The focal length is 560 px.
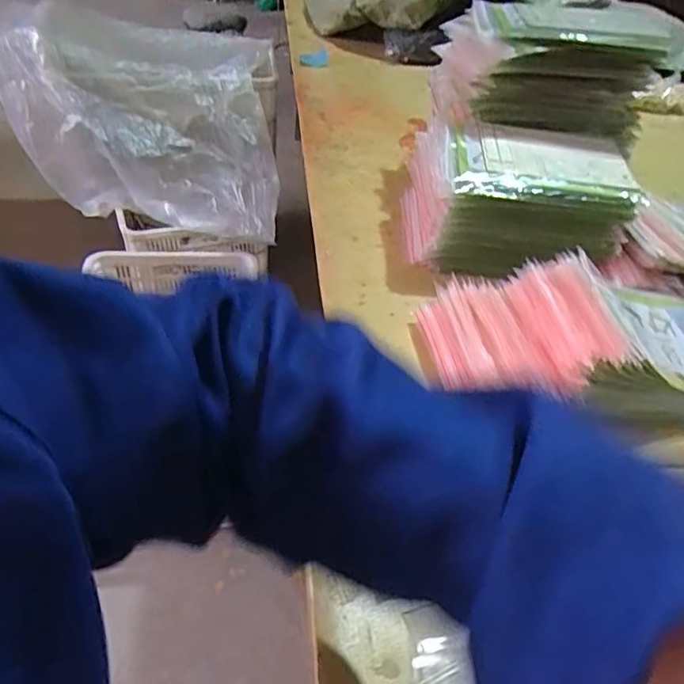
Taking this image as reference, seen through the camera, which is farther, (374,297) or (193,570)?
(193,570)

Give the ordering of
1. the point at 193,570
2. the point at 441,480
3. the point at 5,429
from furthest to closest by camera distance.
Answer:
1. the point at 193,570
2. the point at 441,480
3. the point at 5,429

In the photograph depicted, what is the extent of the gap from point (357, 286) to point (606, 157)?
343 millimetres

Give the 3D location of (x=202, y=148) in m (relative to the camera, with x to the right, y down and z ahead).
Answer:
(-0.350, -0.485, 1.406)

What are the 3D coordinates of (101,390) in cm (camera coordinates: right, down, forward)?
(-9.5, 1.9, 22.1)

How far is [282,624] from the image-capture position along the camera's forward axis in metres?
1.033

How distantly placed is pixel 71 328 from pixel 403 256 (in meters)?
0.523

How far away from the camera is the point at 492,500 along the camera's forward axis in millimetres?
194

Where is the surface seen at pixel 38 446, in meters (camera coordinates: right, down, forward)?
(-0.100, 0.035, 0.185)

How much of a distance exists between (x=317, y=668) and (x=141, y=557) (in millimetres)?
894

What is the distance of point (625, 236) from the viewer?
665 mm

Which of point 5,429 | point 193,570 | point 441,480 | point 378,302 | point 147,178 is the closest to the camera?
point 5,429

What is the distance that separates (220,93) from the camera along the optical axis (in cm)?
139.5

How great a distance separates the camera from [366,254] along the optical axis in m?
0.719

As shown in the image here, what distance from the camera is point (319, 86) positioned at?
1.164 m

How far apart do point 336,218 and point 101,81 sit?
0.942 metres

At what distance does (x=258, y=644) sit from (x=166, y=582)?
21.9cm

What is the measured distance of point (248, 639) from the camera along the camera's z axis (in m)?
1.025

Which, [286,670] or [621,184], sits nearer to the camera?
[621,184]

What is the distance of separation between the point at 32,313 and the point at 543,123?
0.705m

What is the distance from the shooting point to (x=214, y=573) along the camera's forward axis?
1.097 meters

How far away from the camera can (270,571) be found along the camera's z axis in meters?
1.089

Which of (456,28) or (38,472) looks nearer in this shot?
(38,472)
